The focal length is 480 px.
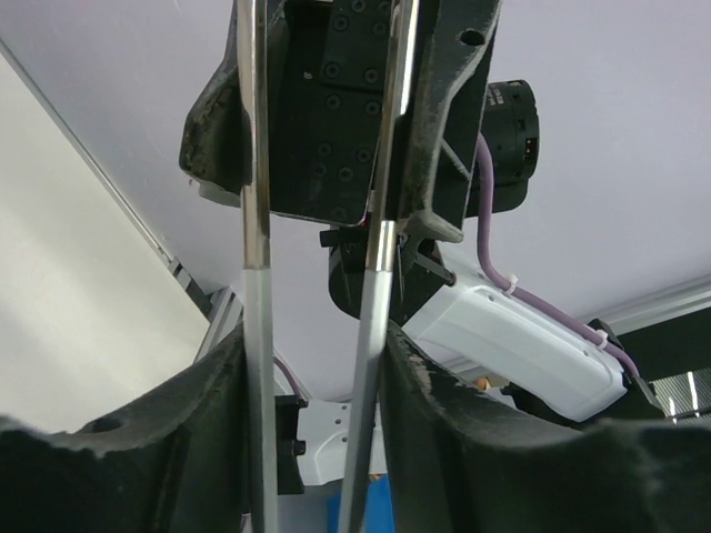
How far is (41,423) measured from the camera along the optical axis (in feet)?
1.179

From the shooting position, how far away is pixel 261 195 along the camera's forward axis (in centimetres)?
11.2

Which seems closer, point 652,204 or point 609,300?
point 652,204

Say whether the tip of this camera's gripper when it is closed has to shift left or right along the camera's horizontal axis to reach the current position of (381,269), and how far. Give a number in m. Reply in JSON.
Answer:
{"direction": "right", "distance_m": 0.019}

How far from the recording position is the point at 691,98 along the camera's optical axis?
0.579 m

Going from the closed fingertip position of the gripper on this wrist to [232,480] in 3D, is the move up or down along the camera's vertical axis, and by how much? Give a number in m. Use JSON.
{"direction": "down", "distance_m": 0.031}

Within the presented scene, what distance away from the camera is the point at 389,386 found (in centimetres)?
12.1

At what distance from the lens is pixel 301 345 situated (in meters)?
0.788

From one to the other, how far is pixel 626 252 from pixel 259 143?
699mm

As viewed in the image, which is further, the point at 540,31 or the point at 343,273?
the point at 540,31

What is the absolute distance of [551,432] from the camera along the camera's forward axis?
0.064m

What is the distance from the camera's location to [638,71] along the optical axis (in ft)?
1.850

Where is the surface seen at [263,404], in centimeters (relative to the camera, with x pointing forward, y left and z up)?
(11.9, 2.3, -3.5)

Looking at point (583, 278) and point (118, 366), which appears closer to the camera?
point (118, 366)

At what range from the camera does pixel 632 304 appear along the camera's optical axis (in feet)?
2.405

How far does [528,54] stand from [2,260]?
0.570 m

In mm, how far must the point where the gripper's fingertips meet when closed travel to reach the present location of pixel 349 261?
130

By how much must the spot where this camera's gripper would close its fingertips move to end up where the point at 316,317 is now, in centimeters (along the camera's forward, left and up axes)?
(61.0, 5.2, -6.1)

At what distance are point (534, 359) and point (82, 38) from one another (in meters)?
0.593

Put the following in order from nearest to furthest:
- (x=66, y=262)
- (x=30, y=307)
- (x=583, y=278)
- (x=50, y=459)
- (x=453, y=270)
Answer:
(x=50, y=459)
(x=453, y=270)
(x=30, y=307)
(x=66, y=262)
(x=583, y=278)

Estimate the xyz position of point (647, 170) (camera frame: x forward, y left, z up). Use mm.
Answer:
(626, -365, 121)

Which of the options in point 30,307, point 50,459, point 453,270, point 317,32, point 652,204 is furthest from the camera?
point 652,204

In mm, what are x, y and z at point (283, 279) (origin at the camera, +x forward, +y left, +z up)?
(721, 109, -19)

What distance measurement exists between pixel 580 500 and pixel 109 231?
0.569 meters

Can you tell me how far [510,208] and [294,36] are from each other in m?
0.172

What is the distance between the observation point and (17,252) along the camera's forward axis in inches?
15.70

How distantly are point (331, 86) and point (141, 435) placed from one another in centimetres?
13.6
